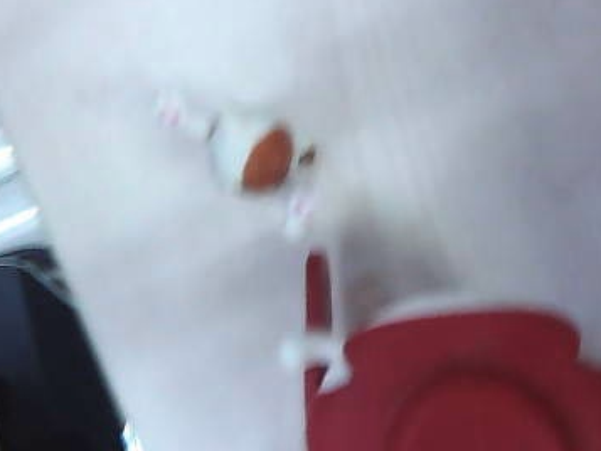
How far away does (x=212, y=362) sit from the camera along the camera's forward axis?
8.41 inches

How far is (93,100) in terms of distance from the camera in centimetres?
22.6

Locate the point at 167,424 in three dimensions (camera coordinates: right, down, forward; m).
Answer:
(-0.036, 0.055, 0.212)

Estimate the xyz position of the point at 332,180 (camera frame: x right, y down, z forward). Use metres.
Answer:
(0.009, -0.013, 0.218)

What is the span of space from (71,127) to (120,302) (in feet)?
0.17

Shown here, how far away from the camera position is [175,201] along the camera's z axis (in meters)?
0.22

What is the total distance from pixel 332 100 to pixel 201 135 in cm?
3.9

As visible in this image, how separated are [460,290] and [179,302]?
7.9 centimetres

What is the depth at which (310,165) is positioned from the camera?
0.22 m

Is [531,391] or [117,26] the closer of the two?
[531,391]

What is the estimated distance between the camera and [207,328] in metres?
0.21

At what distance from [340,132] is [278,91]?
0.072 feet

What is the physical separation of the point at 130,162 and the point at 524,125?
0.373ft

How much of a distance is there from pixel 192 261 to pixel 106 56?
0.07 m

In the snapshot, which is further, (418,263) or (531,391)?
(418,263)

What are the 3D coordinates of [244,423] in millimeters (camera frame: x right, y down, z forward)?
(-15, 54, 211)

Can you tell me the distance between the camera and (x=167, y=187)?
221mm

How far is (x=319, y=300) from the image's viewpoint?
0.19 meters

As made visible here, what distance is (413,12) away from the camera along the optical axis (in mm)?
223

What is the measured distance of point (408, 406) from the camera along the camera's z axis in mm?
143

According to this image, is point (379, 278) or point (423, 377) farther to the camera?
point (379, 278)
